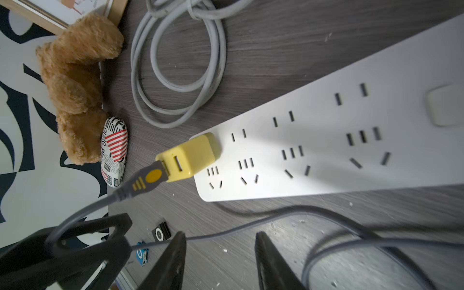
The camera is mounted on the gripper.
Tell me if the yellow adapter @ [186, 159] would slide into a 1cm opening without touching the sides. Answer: no
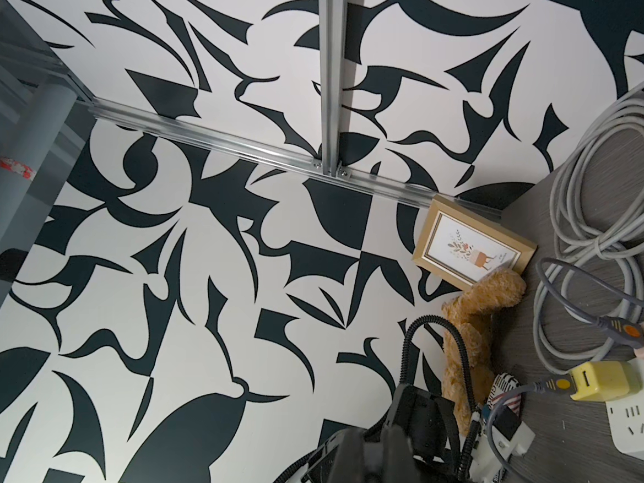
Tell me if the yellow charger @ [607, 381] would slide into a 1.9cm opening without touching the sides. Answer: no
